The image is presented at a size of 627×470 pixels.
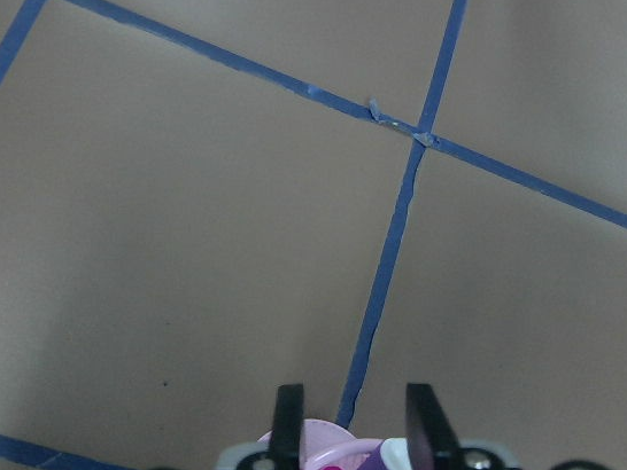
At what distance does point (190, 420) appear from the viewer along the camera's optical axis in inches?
11.07

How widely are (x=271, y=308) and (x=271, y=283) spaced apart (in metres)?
0.01

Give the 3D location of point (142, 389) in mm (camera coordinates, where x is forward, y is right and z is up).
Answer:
(278, -89, -80)

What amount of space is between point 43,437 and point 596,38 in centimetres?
45.5

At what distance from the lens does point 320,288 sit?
0.31 metres

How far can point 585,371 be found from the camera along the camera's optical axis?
34.6 centimetres

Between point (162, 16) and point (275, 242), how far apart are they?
0.15m

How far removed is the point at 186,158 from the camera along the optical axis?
30.8 centimetres

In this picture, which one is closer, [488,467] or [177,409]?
[488,467]

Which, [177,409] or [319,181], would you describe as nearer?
[177,409]

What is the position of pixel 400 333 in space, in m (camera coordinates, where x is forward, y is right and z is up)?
(0.320, 0.052, -0.059)

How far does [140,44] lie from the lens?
315 mm

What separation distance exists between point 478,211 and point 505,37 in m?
0.14

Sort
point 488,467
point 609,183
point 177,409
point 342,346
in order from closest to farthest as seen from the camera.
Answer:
point 488,467 < point 177,409 < point 342,346 < point 609,183

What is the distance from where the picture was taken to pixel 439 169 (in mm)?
349

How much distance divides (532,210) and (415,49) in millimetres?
136

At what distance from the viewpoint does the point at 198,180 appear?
308mm

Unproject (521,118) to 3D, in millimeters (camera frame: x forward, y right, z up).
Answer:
(374, 147, 82)

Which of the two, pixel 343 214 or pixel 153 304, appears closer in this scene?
pixel 153 304

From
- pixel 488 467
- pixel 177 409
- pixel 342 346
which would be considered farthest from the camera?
pixel 342 346

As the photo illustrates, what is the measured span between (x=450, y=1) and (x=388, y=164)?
0.14m

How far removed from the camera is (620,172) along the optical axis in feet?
1.27

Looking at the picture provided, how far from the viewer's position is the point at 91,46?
30.7 cm
